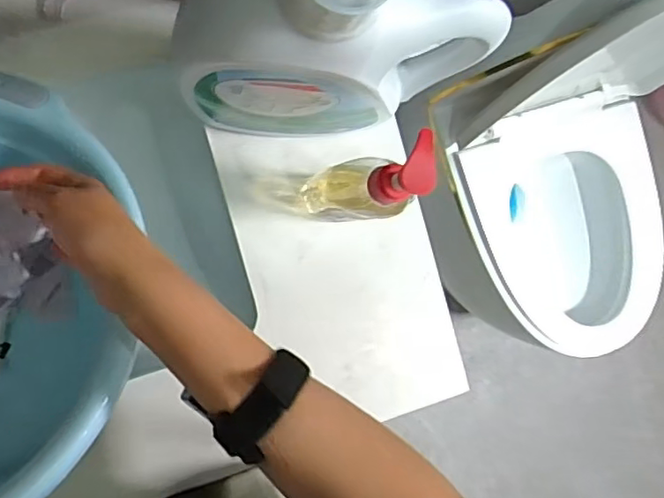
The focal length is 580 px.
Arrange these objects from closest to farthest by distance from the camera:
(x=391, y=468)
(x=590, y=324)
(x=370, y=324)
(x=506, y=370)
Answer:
(x=391, y=468) → (x=370, y=324) → (x=590, y=324) → (x=506, y=370)

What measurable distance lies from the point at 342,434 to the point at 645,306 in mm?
1003

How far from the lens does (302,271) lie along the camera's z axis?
0.56m

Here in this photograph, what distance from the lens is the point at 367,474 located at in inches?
11.89

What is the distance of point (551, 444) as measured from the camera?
186.7cm

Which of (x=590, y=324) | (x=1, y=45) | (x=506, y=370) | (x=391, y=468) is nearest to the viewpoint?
(x=391, y=468)

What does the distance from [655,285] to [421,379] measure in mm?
753

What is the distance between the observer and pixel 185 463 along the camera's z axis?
523 millimetres

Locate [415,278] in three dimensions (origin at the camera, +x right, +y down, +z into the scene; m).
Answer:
(0.080, 0.029, 0.591)

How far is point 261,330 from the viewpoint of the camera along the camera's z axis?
0.55 meters

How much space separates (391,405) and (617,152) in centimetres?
82.7

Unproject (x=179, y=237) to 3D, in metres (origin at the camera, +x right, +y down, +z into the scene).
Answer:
(-0.173, -0.012, 0.639)

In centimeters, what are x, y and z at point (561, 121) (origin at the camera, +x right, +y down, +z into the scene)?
(42.5, -24.1, 115.3)

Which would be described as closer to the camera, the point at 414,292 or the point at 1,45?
the point at 1,45

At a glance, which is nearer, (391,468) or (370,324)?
(391,468)

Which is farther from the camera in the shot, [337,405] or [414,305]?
[414,305]

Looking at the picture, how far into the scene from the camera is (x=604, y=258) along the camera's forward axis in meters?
1.24

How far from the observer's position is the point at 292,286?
0.56 metres

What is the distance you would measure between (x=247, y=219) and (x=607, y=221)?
930 mm

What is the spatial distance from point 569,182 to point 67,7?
104.8cm

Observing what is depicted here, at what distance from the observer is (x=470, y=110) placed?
101.2 centimetres

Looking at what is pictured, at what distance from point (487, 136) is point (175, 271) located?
0.83m

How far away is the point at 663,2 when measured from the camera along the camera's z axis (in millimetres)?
686
